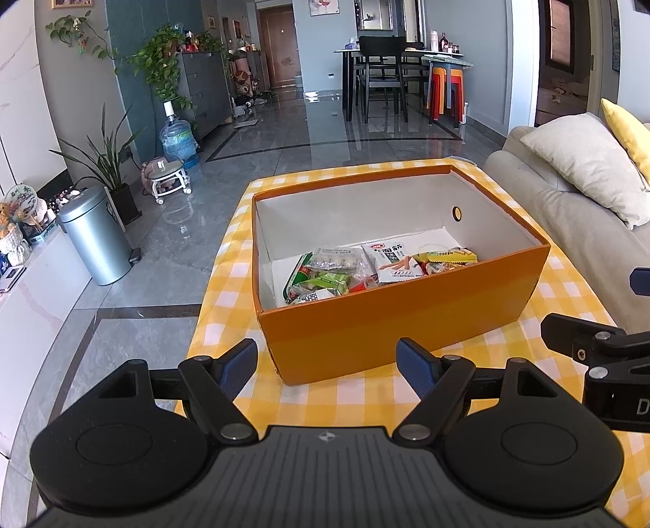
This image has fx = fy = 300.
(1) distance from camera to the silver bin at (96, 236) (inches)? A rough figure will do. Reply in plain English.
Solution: About 39 inches.
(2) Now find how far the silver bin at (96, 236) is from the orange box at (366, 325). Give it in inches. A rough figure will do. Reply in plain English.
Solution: I'd say 49 inches.
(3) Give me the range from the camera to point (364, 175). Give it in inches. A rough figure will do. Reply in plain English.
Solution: It's roughly 15 inches from the lens.
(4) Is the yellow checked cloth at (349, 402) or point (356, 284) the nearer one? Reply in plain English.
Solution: The yellow checked cloth at (349, 402) is closer.
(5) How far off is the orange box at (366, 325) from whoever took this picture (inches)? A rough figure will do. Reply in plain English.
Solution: Approximately 10 inches.
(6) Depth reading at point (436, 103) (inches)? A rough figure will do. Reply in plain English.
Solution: It's roughly 90 inches from the lens.
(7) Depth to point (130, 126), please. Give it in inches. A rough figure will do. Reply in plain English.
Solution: Depth: 68 inches.
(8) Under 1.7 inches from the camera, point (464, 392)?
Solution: No.
